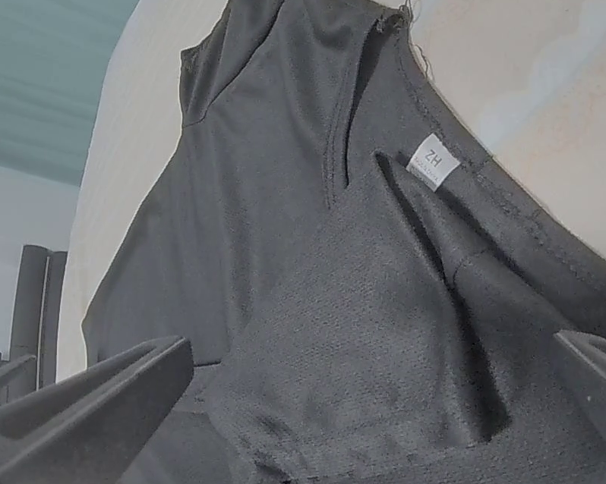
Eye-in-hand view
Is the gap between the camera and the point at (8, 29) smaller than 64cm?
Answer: No.
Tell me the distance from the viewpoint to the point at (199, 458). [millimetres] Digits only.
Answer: 260
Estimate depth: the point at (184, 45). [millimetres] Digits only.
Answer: 477
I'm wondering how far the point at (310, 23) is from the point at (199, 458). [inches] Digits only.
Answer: 11.7
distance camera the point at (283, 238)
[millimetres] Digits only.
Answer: 221
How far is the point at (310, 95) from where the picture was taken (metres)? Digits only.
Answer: 0.212
